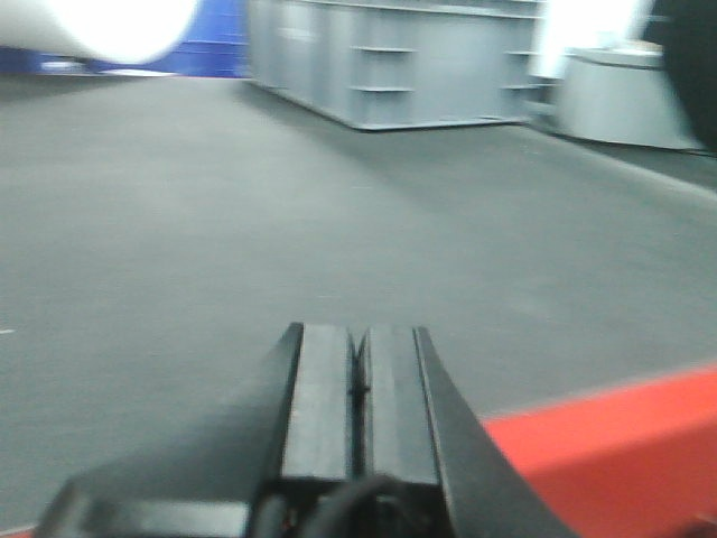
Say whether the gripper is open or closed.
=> The gripper is closed, or very nearly so.
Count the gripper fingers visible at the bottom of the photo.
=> Two
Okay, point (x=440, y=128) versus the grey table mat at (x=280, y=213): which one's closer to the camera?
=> Pretty sure it's the grey table mat at (x=280, y=213).
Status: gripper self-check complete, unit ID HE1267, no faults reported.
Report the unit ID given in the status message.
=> HE1267
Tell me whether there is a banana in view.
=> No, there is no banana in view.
